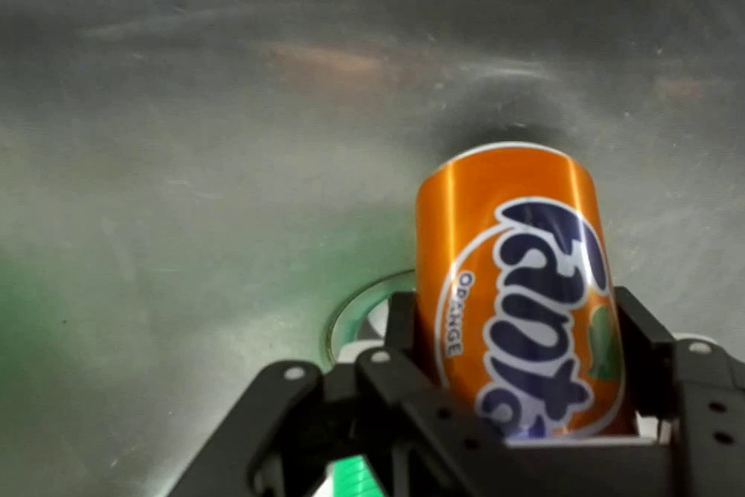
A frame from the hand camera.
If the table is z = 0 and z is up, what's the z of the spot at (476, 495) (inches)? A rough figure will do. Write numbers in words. five inches
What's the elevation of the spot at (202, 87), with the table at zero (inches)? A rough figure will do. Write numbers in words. zero inches
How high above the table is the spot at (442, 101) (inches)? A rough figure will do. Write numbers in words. zero inches
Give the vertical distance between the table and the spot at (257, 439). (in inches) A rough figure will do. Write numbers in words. four inches
